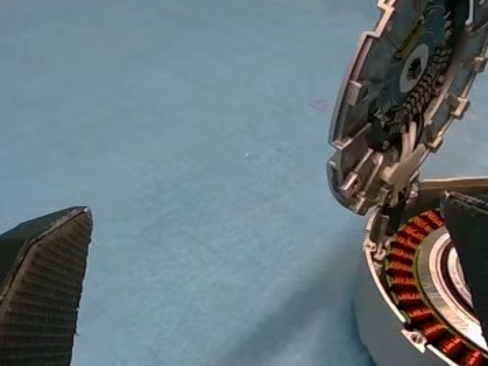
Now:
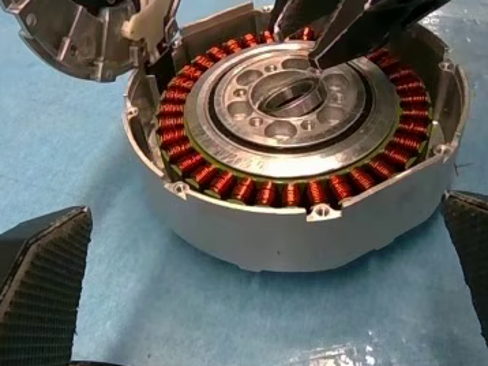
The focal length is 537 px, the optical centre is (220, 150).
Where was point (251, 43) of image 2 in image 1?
hidden
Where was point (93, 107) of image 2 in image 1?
[303, 216]
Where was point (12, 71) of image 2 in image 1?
[233, 158]
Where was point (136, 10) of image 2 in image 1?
[398, 159]
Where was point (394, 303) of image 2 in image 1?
out of view
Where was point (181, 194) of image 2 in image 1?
[417, 345]
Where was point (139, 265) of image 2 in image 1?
out of view
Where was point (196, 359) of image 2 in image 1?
out of view
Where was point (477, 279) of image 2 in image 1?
on the gripper
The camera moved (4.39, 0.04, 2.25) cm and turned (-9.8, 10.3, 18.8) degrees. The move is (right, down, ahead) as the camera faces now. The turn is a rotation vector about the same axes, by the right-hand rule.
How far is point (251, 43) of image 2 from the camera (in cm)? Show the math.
Same point in image 1: hidden, so can't triangulate
Depth ≈ 17.7 cm
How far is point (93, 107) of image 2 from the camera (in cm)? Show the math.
Same point in image 1: (303, 216)
Lens distortion: small
With the camera's turn undone = (303, 216) rotated by (9.8, -10.3, -18.8) degrees = (209, 111)
Disparity in x = 209 − 93 = 116 px
Pixels from centre = 209 − 220 = -11 px
Depth = (focal length × move right − pixels from centre × move ahead) ÷ disparity = (537 × 4.39 − (-11) × 2.25) ÷ 116 = (2357.43 − (-24.75)) ÷ 116 = 2382.18 ÷ 116 = 20.5 cm
